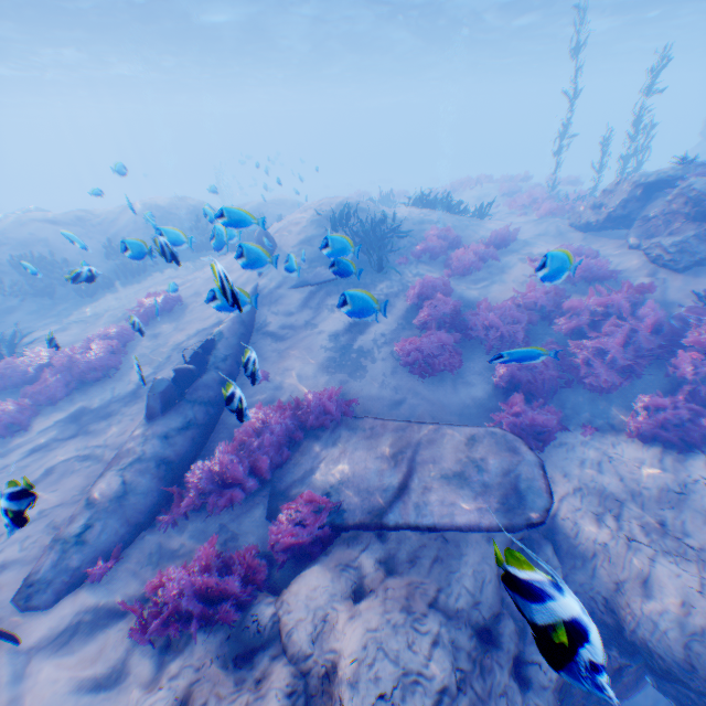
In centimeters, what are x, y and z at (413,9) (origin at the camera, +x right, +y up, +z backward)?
(398, 2277, -2339)

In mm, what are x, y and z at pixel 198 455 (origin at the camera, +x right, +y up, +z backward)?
(-3013, -1984, -6863)

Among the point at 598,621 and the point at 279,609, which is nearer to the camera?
the point at 279,609

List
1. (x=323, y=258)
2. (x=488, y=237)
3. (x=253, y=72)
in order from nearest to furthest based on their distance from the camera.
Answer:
(x=323, y=258) → (x=488, y=237) → (x=253, y=72)

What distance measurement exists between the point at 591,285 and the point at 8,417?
1494cm

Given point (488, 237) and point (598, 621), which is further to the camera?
point (488, 237)

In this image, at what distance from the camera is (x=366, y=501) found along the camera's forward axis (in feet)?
17.8

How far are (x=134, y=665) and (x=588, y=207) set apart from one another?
16670 millimetres

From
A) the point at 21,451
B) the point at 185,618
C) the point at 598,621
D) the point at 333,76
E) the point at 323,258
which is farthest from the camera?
the point at 333,76

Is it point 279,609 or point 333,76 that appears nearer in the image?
point 279,609

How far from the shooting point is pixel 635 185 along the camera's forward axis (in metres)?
11.0

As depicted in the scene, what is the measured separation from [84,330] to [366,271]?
9.57 meters

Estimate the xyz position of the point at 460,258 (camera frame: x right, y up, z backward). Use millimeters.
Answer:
(3475, 3048, -11406)

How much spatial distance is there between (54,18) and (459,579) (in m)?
35.1

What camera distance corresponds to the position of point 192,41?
27.5 meters

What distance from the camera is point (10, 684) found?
3.89 meters

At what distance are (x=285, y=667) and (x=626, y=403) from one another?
26.0 feet

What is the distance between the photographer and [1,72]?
33438 mm

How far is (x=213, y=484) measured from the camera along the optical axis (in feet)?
19.1

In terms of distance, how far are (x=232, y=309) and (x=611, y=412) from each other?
794 centimetres

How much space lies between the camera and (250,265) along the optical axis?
16.8ft

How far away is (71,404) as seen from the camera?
8.56 meters

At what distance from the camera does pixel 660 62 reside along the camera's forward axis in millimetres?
14836
